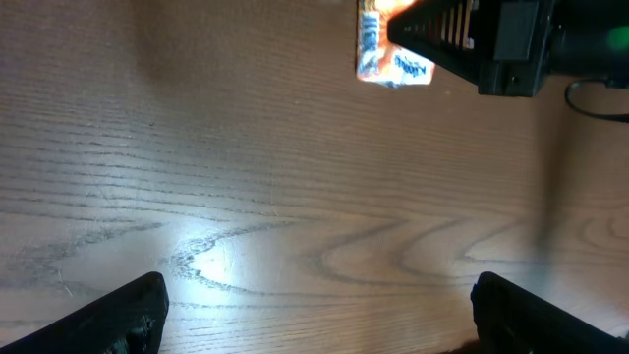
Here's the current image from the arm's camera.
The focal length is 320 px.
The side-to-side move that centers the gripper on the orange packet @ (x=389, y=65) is 5.7 cm to the right.
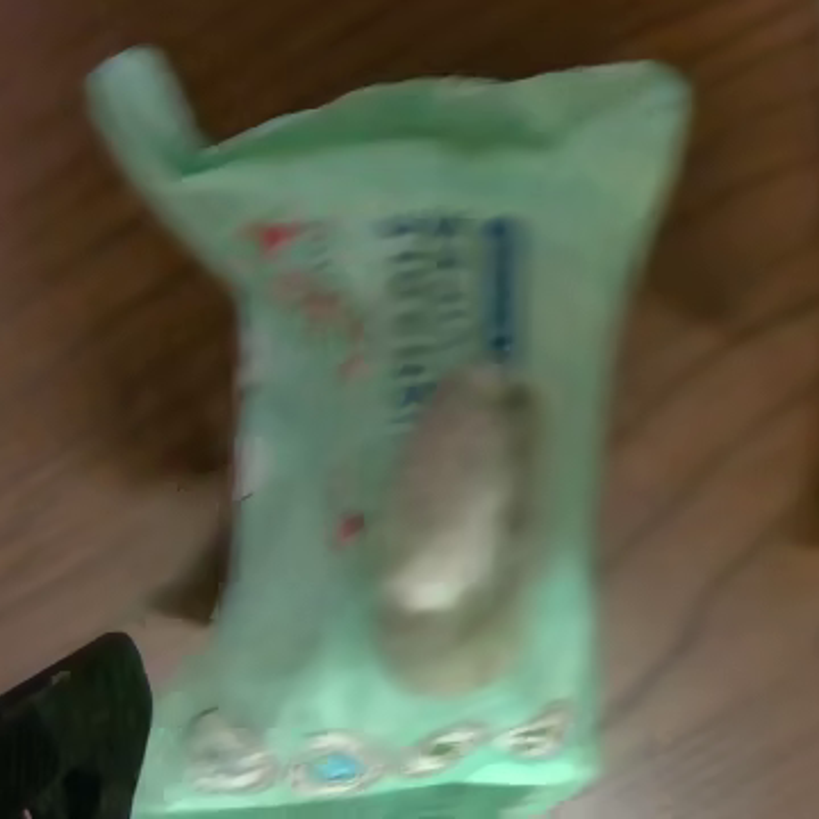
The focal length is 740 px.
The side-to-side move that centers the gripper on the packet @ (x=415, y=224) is 1.3 cm to the left.
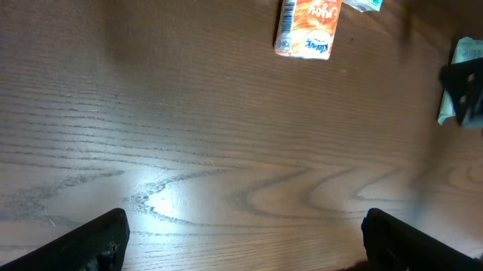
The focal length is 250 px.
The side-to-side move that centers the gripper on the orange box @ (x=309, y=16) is 6.1 cm to the right.
